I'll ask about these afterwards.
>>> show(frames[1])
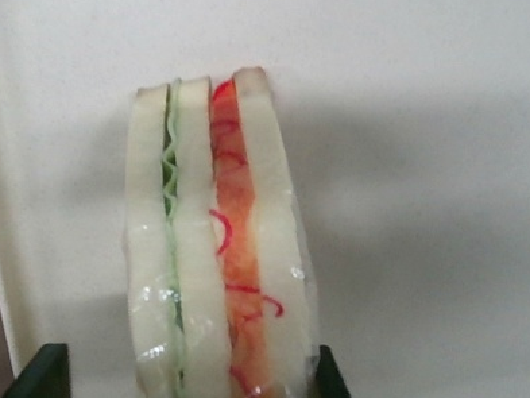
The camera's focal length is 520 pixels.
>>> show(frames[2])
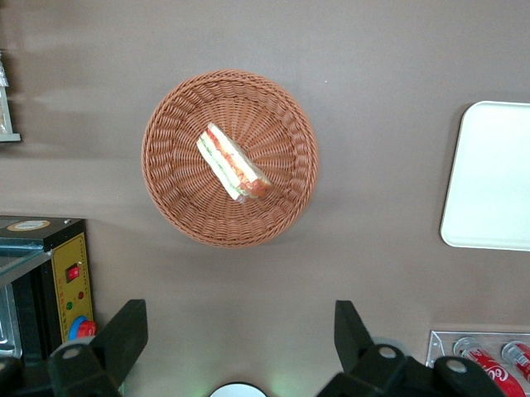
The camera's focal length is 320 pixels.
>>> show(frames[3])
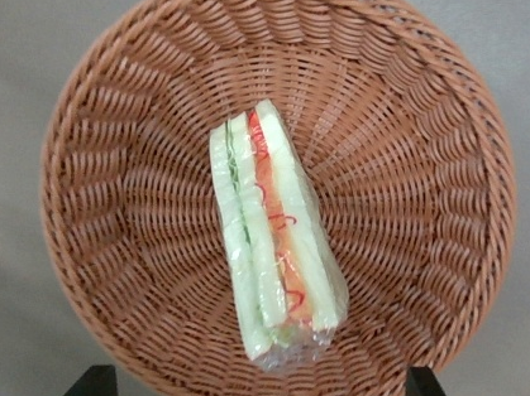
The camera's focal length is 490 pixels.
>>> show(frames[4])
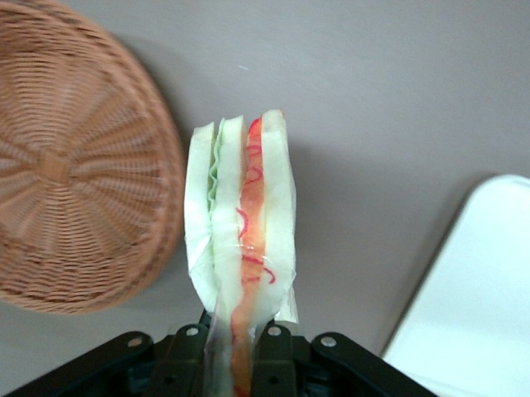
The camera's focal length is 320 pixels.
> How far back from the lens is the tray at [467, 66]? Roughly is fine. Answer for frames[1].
Approx. 20 cm.
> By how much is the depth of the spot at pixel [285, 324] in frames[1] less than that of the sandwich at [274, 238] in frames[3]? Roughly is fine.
12 cm.
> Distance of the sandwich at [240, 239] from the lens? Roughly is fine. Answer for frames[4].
Approx. 13 cm.
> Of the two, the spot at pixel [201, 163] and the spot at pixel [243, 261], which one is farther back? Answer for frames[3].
The spot at pixel [201, 163].
